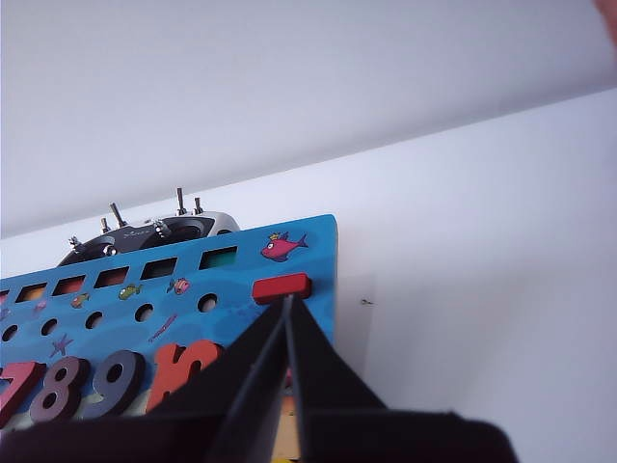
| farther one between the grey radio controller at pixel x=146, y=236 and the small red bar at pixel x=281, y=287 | the grey radio controller |
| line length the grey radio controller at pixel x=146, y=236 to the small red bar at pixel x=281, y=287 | 17 cm |
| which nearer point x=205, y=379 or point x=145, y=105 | point x=205, y=379 |
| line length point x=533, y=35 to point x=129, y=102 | 49 cm |
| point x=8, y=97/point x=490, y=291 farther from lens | point x=8, y=97 |
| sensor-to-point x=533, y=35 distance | 48 cm |
